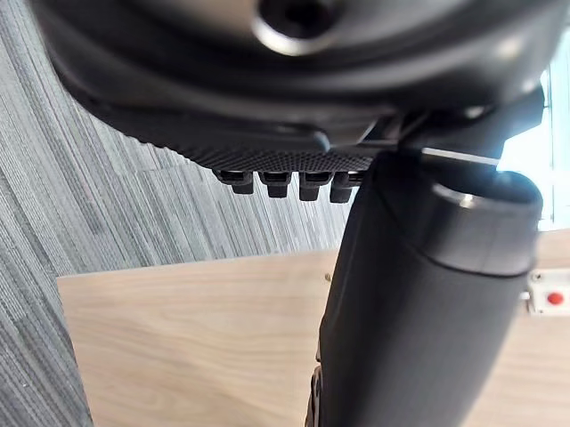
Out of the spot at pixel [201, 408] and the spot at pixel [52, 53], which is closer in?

spot at pixel [52, 53]

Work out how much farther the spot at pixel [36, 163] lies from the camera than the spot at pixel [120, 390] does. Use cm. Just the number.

12.4

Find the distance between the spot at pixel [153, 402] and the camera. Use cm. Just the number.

40.8

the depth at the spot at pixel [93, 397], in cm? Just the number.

50.4

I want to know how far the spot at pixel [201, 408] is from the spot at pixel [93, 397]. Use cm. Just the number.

30.9

